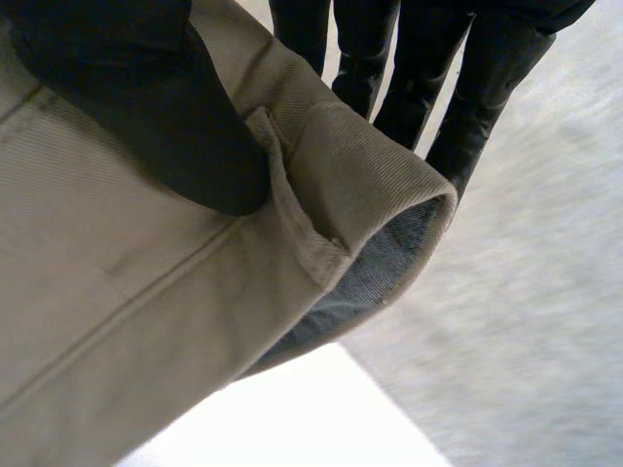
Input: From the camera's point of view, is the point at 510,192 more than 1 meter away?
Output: nope
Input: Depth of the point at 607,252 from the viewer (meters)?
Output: 0.601 meters
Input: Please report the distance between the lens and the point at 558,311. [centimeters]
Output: 63.1 centimeters
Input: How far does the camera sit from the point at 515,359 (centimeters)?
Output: 65.9 centimeters
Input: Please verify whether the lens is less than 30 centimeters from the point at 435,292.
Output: nope
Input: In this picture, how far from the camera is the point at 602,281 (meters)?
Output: 0.606 meters
